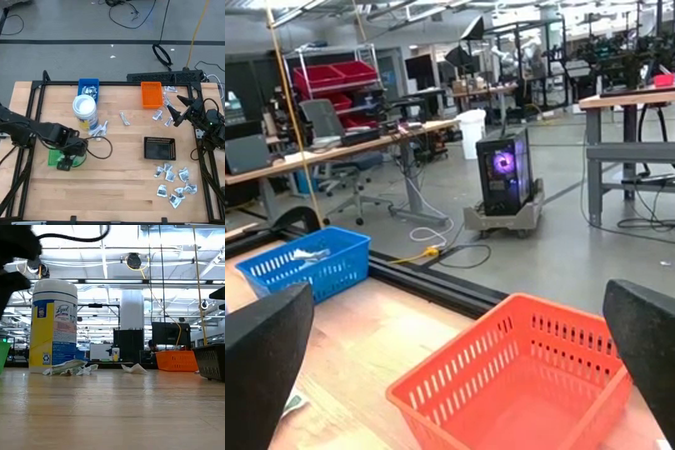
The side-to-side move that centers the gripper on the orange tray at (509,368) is 0.065 metres right.
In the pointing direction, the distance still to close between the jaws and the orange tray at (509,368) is 0.182 metres.
